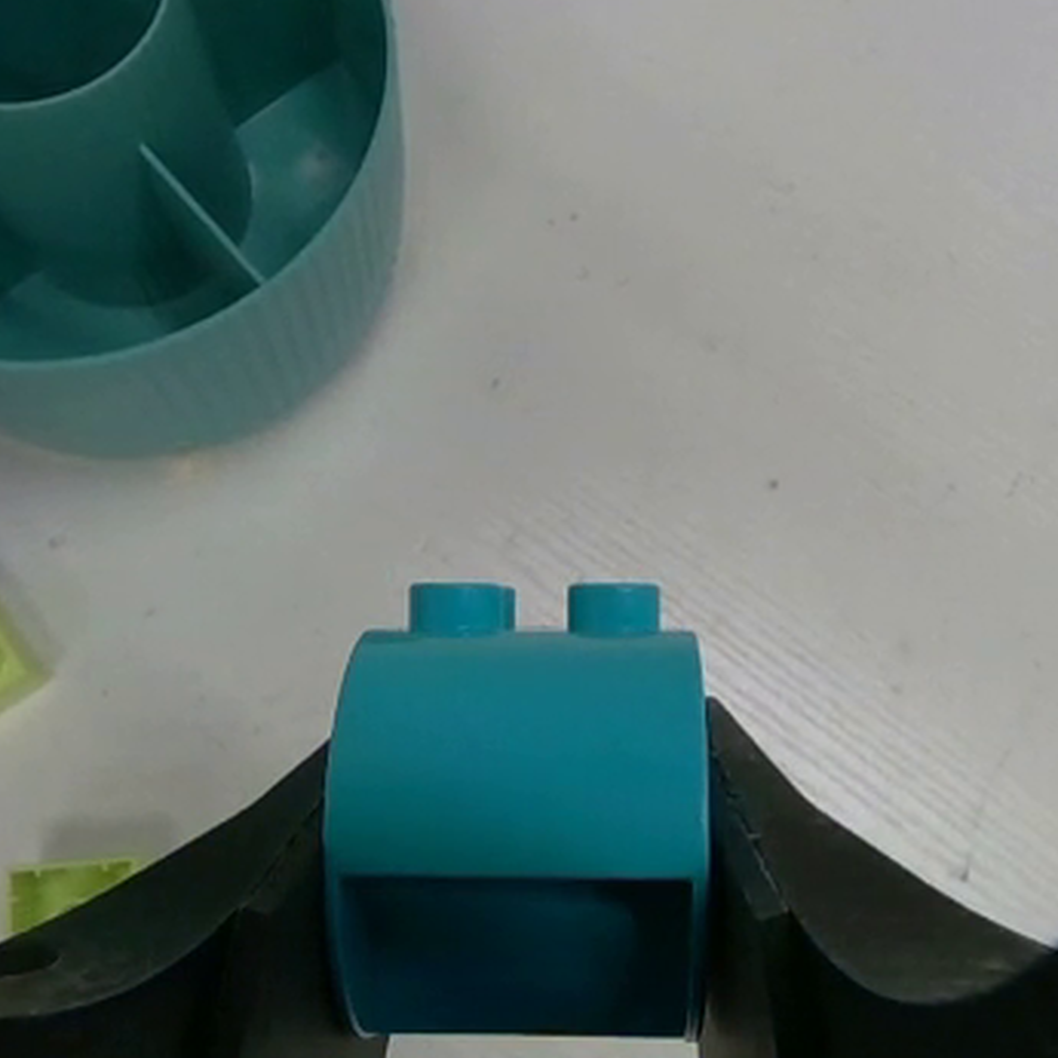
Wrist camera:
If a pan meant to centre the small round teal plastic dish @ (124,249) went the right way but far too far, which edge of the view would the small round teal plastic dish @ (124,249) drift toward, right or left?
(A) right
(B) left

A

Suppose a camera move to centre the small round teal plastic dish @ (124,249) is too large. Which side of centre will the small round teal plastic dish @ (124,249) end up on, right or left?
(A) right
(B) left

A

